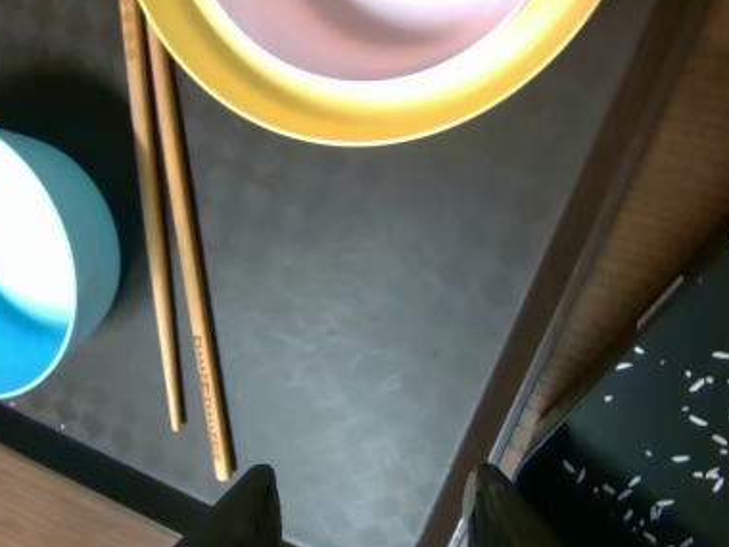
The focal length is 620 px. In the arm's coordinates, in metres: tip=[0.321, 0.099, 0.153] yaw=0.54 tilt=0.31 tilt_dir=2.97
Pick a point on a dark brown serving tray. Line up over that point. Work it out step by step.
Dark brown serving tray: at (399, 254)
Spot straight below the gripper: (463, 289)
Offset right in the image ≈ -0.026 m
Offset up in the image ≈ 0.013 m
Image right, in the arm's axes = (cos(yaw), sin(yaw)) = (cos(0.54), sin(0.54)) = (0.858, 0.514)
Image up, in the arm's axes = (-sin(yaw), cos(yaw)) = (-0.514, 0.858)
Move = offset right × image right + offset up × image up = -0.026 × (0.858, 0.514) + 0.013 × (-0.514, 0.858) = (-0.029, -0.002) m
New position = tip + move = (0.321, 0.099) + (-0.029, -0.002) = (0.292, 0.097) m
Length of the move = √((-0.029)² + (-0.002)²) = 0.029 m
Lined up already (within 0.02 m)? 0.029 ≥ 0.02, so no
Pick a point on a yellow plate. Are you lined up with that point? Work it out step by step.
Yellow plate: at (336, 112)
Spot straight below the gripper: (463, 289)
Offset right in the image ≈ -0.048 m
Offset up in the image ≈ 0.067 m
Image right, in the arm's axes = (cos(yaw), sin(yaw)) = (cos(0.54), sin(0.54)) = (0.858, 0.514)
Image up, in the arm's axes = (-sin(yaw), cos(yaw)) = (-0.514, 0.858)
Move = offset right × image right + offset up × image up = -0.048 × (0.858, 0.514) + 0.067 × (-0.514, 0.858) = (-0.076, 0.033) m
New position = tip + move = (0.321, 0.099) + (-0.076, 0.033) = (0.245, 0.132) m
Length of the move = √((-0.076)² + 0.033²) = 0.083 m
Lined up (within 0.02 m)? 0.083 ≥ 0.02, so no
